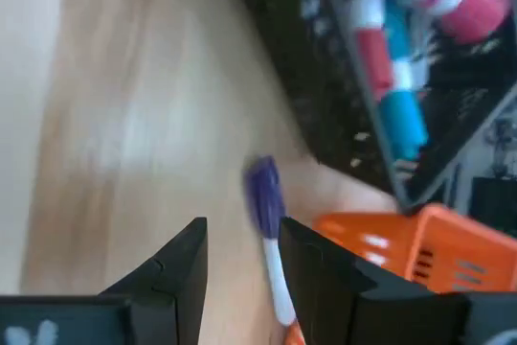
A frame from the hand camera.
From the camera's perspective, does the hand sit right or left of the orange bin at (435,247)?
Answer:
Left.
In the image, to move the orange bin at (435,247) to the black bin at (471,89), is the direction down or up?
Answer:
Up.
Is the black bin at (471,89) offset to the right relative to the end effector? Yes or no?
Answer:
Yes.
